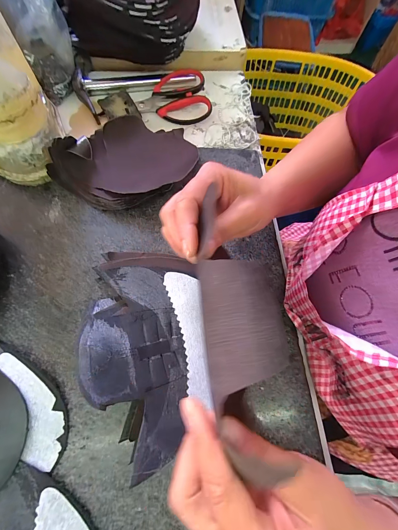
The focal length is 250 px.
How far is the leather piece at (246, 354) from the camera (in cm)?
16.4
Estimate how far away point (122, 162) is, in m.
0.335
